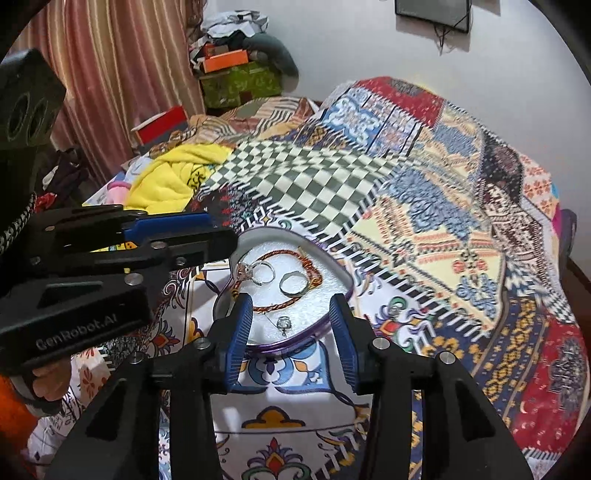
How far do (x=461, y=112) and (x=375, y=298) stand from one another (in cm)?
64.8

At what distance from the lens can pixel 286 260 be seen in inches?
7.07

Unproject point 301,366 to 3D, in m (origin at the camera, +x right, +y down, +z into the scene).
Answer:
(0.010, 0.087, 0.147)

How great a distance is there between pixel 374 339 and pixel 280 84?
72.59 inches

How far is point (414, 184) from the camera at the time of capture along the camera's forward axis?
0.23 metres

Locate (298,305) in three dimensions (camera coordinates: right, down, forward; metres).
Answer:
(0.007, 0.043, 0.155)

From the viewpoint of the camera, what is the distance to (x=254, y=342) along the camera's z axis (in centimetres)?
13.6

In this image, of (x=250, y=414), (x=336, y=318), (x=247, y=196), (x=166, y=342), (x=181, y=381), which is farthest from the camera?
(x=247, y=196)

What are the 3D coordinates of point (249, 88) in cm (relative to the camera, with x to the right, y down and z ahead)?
(-25.5, -101.4, 122.2)

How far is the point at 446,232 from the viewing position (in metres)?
0.18

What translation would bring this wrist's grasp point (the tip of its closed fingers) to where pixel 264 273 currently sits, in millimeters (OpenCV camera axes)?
(-19, -14, 44)

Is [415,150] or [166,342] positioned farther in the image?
[415,150]

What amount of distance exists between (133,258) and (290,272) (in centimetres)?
11.8

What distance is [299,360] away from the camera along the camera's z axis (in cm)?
15.0

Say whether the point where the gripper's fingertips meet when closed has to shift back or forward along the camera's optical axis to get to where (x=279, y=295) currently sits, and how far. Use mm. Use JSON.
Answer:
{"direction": "forward", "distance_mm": 31}

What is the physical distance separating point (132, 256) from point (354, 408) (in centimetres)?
16.4

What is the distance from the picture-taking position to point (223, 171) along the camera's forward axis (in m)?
0.33

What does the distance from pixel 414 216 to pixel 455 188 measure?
181 mm

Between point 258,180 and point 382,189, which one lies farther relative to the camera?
point 258,180

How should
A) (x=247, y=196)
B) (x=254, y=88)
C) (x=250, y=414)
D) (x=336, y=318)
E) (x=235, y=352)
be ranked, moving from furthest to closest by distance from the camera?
(x=254, y=88) > (x=247, y=196) > (x=250, y=414) > (x=336, y=318) > (x=235, y=352)

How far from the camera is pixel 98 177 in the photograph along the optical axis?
1.18 m

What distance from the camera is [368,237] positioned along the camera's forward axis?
202mm

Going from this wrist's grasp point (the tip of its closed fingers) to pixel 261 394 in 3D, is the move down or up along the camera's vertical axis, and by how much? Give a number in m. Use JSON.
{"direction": "down", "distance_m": 0.068}

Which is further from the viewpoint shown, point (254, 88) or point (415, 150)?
point (254, 88)

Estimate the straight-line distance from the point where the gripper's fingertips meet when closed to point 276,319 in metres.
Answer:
0.03

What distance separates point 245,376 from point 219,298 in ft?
0.19

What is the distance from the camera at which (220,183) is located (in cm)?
31.8
